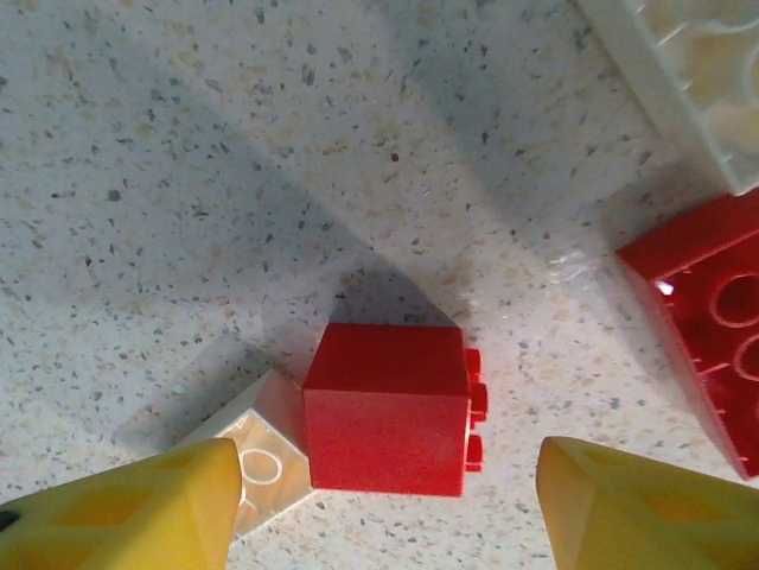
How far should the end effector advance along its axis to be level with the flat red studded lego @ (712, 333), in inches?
0.8
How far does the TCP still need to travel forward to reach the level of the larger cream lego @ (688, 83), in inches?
0.9
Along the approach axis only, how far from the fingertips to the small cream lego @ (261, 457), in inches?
1.0
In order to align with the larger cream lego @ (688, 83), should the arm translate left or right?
right
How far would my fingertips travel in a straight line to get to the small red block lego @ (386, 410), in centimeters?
1.5
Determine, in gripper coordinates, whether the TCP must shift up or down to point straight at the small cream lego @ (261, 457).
down
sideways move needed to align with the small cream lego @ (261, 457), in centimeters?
left 3.5
